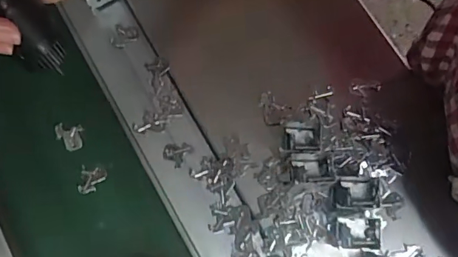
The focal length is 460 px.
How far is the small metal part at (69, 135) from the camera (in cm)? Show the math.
Endpoints: (54, 130), (83, 130)
True size ≈ 2.3 cm
Size in the image = 83 - 54 = 29 px
Depth = focal length * true size / size in the image = 460 * 2.3 / 29 = 36.5 cm
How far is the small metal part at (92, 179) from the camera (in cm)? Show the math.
Endpoints: (80, 176), (107, 176)
True size ≈ 2.0 cm
Size in the image = 107 - 80 = 27 px
Depth = focal length * true size / size in the image = 460 * 2.0 / 27 = 34.1 cm
